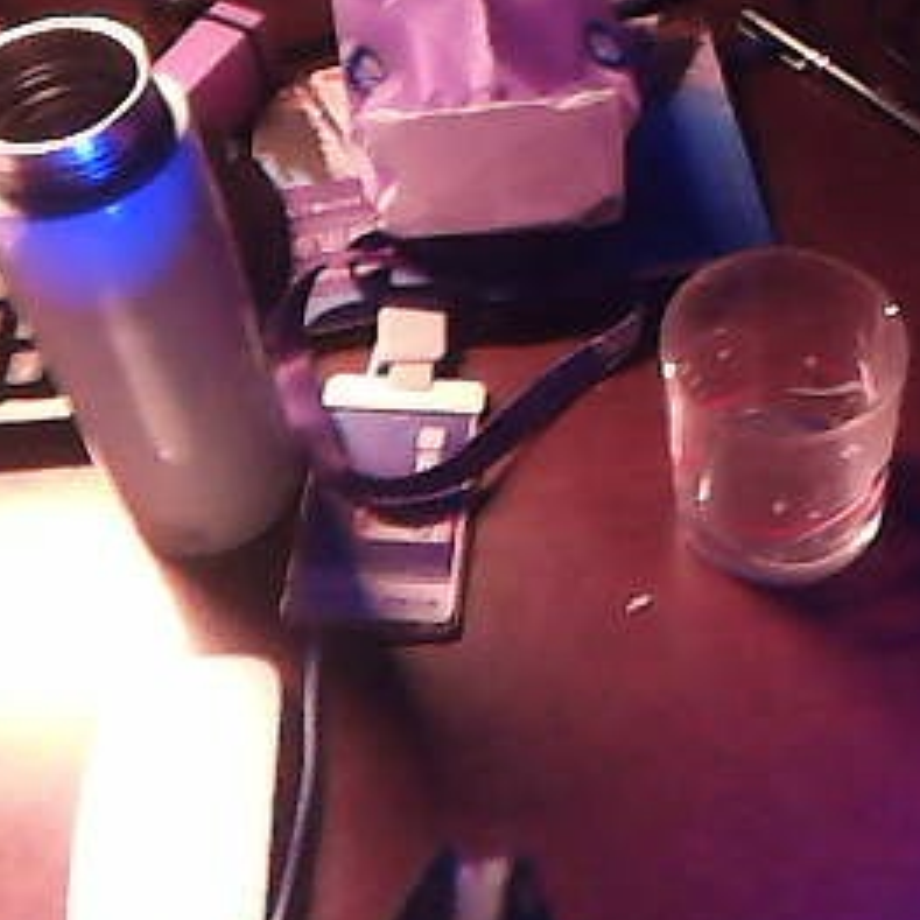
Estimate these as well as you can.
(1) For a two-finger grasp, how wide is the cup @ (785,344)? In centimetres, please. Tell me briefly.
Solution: Around 7.1 cm across.
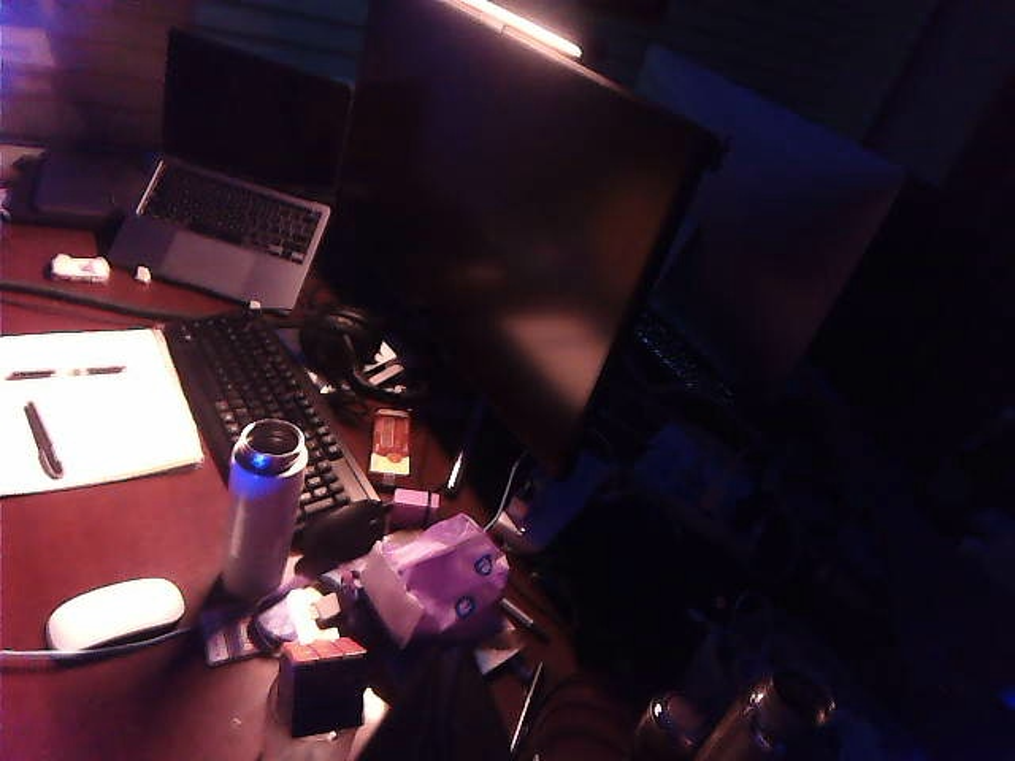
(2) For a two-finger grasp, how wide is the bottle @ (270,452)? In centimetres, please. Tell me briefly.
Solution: Around 6.1 cm across.
